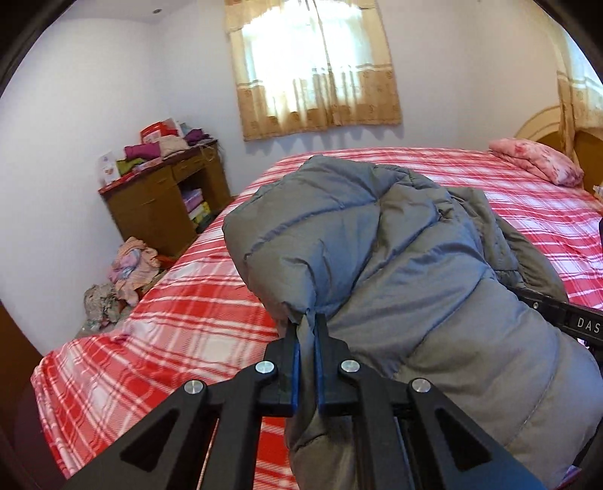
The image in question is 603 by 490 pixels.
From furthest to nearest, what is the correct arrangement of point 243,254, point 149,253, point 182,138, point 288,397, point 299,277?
point 182,138 > point 149,253 > point 243,254 > point 299,277 > point 288,397

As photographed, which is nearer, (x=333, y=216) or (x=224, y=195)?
(x=333, y=216)

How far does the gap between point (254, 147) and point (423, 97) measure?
1.702 metres

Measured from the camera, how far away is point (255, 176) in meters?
2.248

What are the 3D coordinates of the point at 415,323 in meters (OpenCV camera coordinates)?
(0.064, 0.036, 0.118)

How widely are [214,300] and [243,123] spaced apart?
2.089 m

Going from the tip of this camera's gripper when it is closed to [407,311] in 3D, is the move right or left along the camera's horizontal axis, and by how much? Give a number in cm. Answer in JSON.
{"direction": "right", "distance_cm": 6.1}

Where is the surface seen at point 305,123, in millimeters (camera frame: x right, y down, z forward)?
(19, -1216, 1815)

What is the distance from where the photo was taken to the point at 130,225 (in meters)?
1.408

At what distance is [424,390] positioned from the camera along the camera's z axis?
6.2 cm

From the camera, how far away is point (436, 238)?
146 millimetres

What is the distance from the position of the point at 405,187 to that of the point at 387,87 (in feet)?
6.732

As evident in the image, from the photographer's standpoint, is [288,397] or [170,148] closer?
[288,397]

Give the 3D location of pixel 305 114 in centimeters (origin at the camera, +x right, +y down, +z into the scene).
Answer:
(2.6, -129.3, 176.7)

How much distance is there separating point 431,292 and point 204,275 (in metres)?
0.379

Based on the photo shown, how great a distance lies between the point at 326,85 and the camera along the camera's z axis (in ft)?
5.180

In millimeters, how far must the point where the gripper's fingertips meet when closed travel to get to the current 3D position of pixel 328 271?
32

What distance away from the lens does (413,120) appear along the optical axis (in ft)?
5.468

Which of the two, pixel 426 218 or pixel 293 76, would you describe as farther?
pixel 293 76

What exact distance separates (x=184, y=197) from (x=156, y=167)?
461mm

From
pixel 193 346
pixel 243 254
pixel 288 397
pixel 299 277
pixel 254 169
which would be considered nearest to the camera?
pixel 288 397

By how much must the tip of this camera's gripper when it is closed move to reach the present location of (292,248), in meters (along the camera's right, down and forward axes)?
(-0.006, -0.042, 0.002)

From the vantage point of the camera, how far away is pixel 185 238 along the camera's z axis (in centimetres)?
162.2

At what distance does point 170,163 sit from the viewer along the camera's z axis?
1438 mm

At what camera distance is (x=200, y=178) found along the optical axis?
6.298ft

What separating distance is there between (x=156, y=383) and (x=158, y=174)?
5.049 feet

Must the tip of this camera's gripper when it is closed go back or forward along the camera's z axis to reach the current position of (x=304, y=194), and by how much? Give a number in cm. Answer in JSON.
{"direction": "forward", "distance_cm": 3.9}
